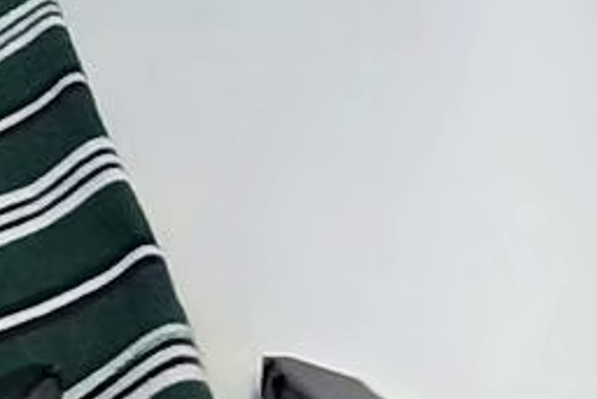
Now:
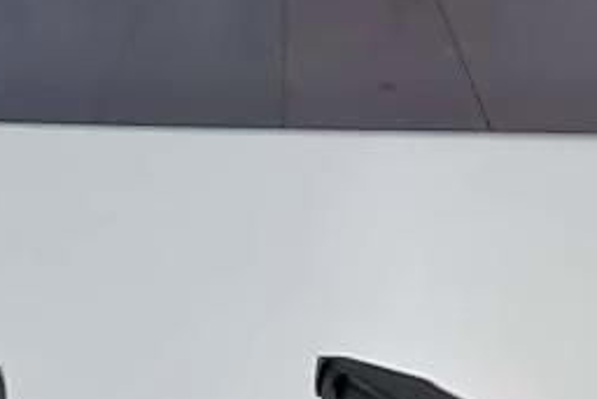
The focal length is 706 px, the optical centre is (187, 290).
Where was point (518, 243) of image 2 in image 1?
out of view
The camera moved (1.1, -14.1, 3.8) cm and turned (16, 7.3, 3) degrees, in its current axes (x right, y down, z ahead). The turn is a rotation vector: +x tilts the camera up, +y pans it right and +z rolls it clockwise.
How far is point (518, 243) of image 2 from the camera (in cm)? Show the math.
In image 1: out of view, so can't triangulate
Depth by eye: about 29.6 cm
